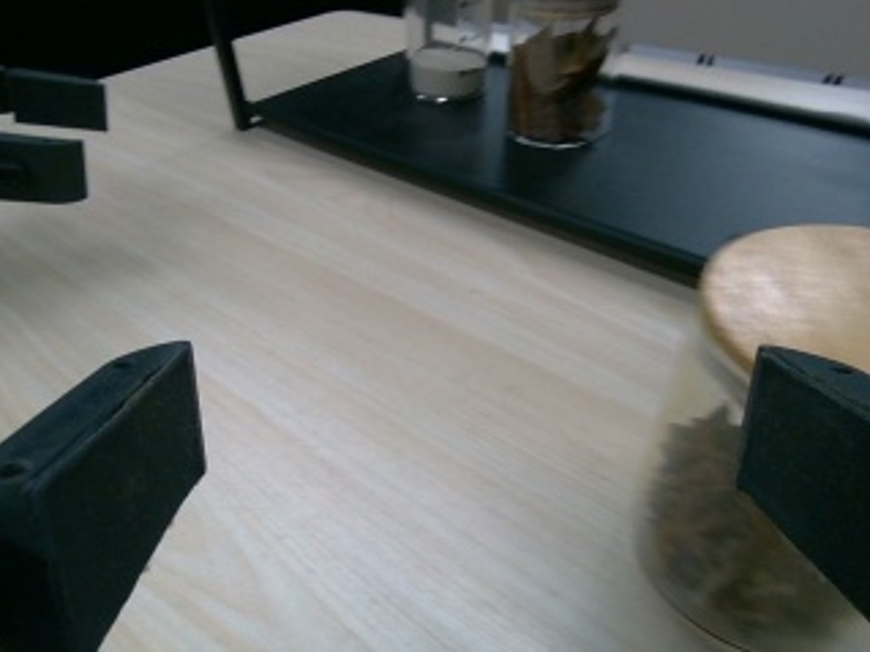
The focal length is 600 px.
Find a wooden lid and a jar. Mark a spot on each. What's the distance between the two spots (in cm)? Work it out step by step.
Wooden lid: at (860, 295), depth: about 11.9 cm
Jar: at (563, 34), depth: about 31.4 cm
Gap across the image: about 15.0 cm
Depth gap = 31.4 - 11.9 = 19.5 cm
Total distance = sqrt(gap across the image^2 + depth gap^2) = sqrt(15.0^2 + 19.5^2) = 24.6 cm
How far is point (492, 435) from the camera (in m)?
0.204
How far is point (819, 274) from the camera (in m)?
0.125
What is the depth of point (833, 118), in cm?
35.5
